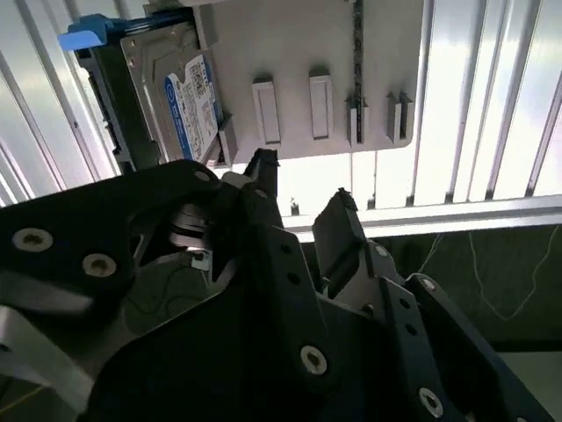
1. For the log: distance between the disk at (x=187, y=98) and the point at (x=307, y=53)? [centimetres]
11.7 centimeters
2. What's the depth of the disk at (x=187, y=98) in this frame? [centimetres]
21.7 centimeters
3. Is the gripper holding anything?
The gripper doesn't appear to be holding anything.
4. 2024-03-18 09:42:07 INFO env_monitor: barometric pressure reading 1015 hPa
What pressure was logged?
The logged pressure was 1015 hPa.
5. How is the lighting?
Uneven, with bright glare and dark shadows.
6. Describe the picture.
A dark robotic gripper is seen in front of a ribbed metal surface, with a hard drive in a holder with a blue part and a grey panel lying on it.
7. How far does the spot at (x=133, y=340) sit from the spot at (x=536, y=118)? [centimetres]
37.3 centimeters
